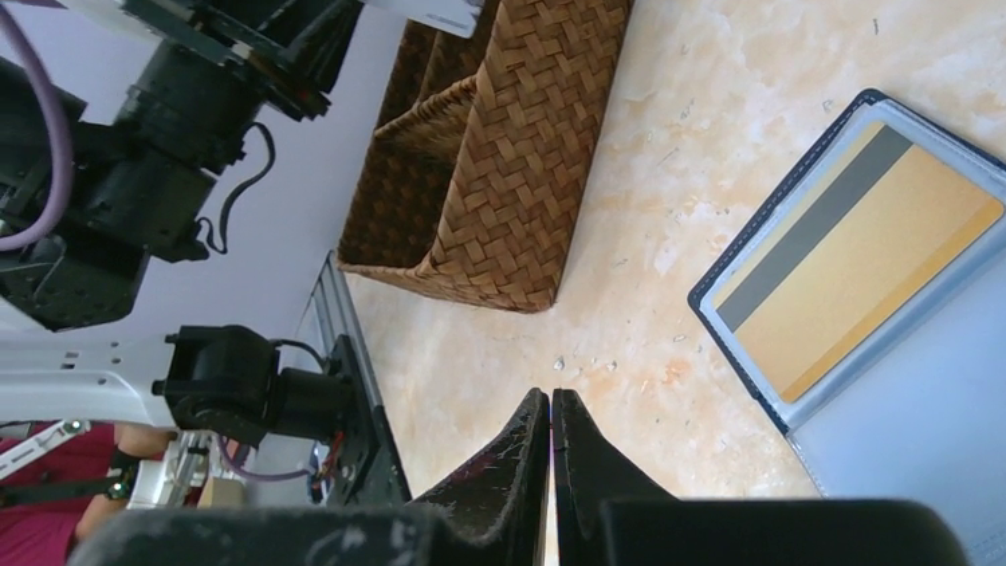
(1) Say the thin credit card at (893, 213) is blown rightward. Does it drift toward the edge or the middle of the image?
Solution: the edge
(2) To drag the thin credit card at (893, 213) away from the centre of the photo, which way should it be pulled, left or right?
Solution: right
